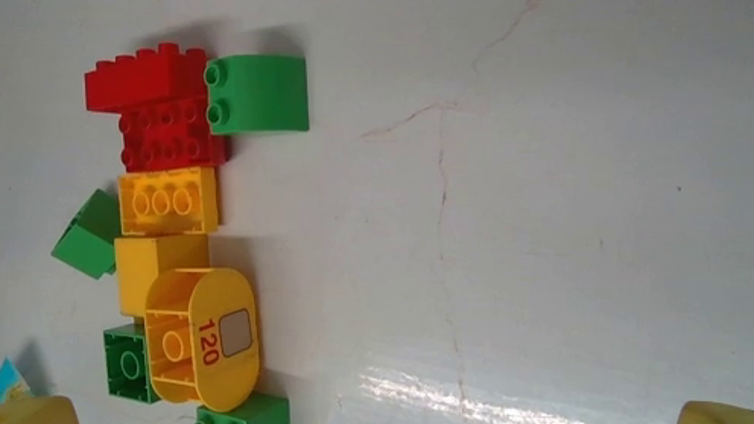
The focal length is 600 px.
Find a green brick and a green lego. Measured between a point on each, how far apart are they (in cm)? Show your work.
Green brick: at (129, 380), depth ~ 28.2 cm
Green lego: at (257, 91), depth ~ 24.5 cm
Gap across the image ~ 14.6 cm
Depth gap = 28.2 - 24.5 = 3.7 cm
Total distance = sqrt(gap across the image**2 + depth gap**2) = sqrt(14.6**2 + 3.7**2) = 15.1 cm
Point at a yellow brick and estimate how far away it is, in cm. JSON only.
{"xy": [143, 259], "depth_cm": 27.9}
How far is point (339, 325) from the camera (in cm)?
25.9
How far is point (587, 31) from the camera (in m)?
0.196
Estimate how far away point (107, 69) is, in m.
0.284
